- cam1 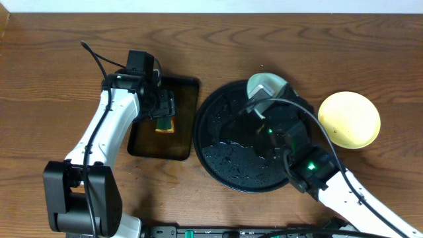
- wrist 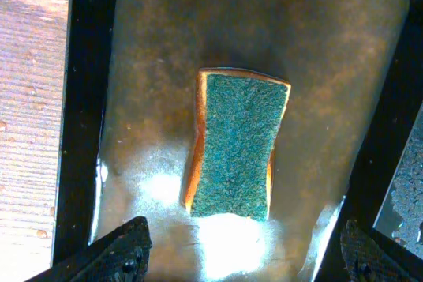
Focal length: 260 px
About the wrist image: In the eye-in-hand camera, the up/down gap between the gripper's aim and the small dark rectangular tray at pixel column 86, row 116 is 0.019 m up.
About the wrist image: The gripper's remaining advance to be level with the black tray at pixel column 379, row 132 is 0.094 m.
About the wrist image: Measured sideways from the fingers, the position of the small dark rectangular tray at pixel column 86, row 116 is 0.093 m left.
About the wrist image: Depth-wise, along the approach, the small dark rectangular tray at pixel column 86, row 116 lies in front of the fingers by 0.069 m.
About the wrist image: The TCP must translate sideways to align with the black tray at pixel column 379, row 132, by 0.094 m right.
